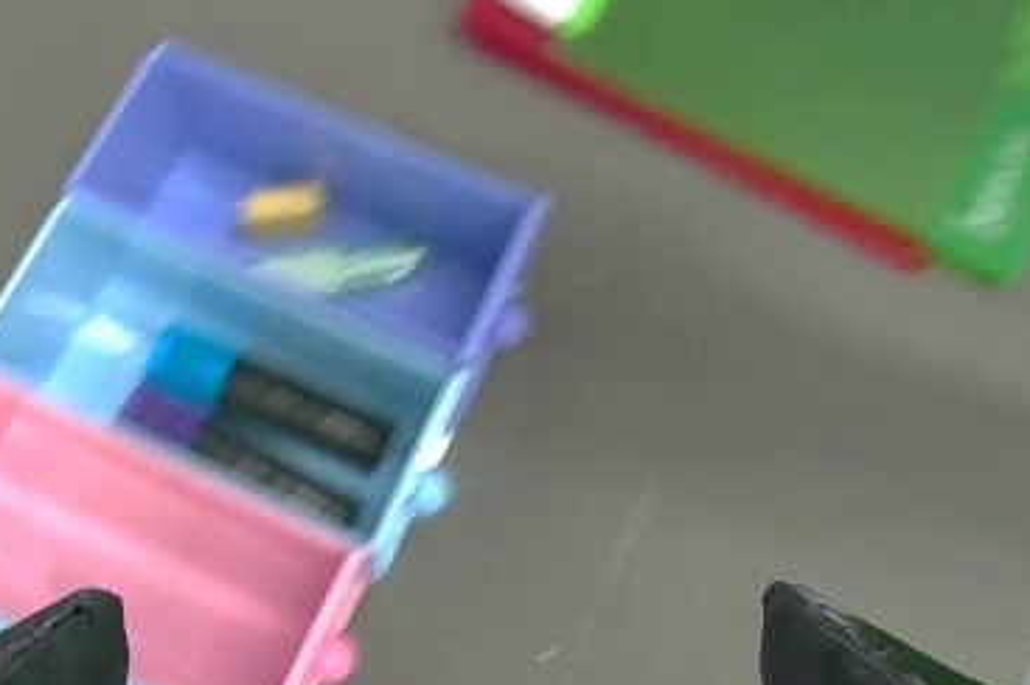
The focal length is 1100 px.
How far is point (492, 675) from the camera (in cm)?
44.7
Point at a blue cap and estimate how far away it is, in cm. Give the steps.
Position in the image: (186, 366)
Opposite edges: (153, 348), (223, 383)
Apparent size = √((223 − 153)² + (383 − 348)²) = 78 px
True size ≈ 3.3 cm
Distance from the camera = focal length × true size ÷ apparent size = 1100 × 3.3 ÷ 78 = 46.5 cm
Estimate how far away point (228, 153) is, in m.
0.480
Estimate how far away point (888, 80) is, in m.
0.513
